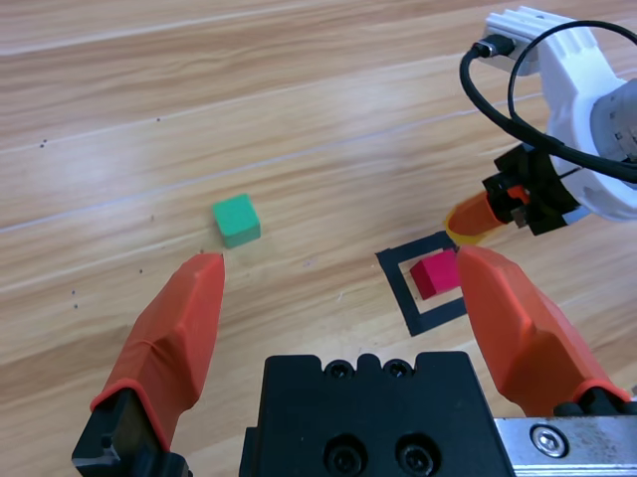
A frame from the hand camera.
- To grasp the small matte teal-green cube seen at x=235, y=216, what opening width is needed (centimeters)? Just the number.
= 4.0
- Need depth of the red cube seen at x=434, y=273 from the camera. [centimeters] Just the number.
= 41.5
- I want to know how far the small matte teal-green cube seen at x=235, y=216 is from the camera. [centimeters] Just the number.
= 41.5
